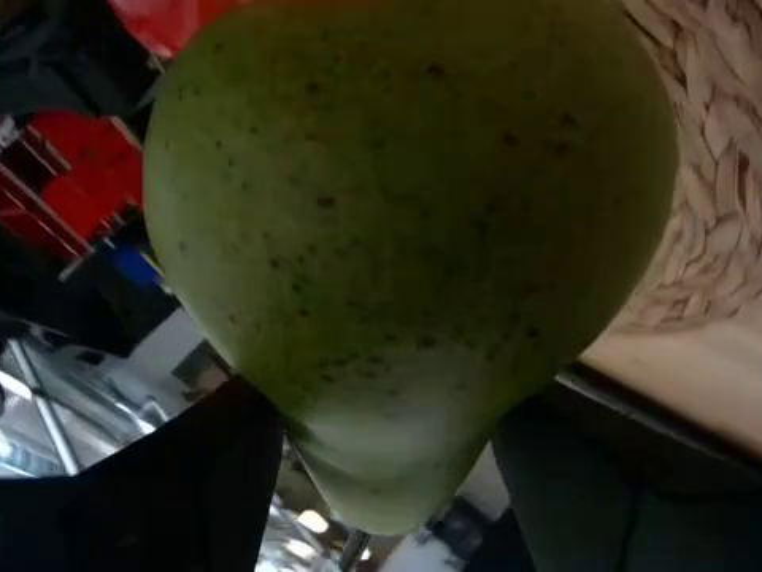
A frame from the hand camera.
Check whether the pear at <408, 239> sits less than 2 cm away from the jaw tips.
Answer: nope
